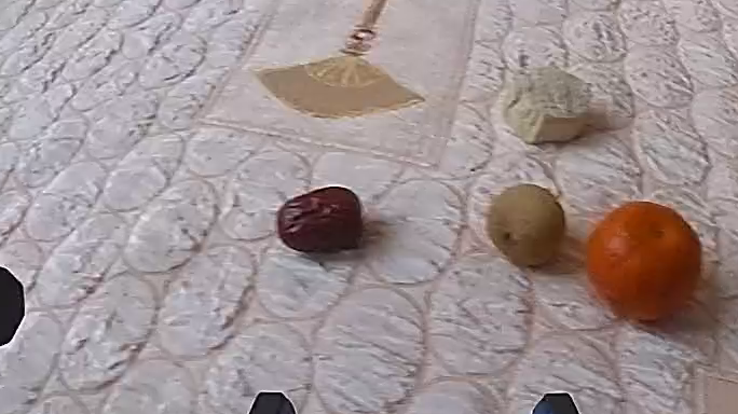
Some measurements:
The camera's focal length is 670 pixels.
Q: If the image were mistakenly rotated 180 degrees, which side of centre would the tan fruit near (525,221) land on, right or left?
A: Left.
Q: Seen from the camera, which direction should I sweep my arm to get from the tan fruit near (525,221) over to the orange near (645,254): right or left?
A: Right.
